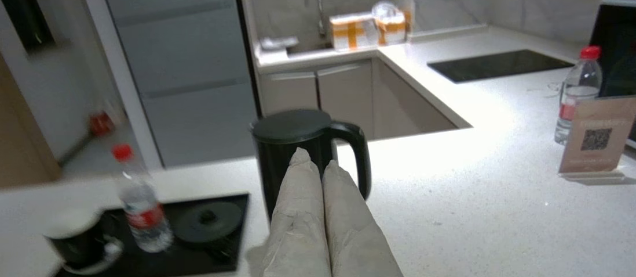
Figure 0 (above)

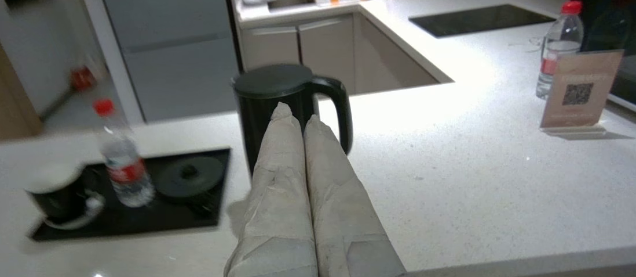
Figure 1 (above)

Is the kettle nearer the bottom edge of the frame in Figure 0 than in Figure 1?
yes
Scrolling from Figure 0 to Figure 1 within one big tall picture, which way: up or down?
down
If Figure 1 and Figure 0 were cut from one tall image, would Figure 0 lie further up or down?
up
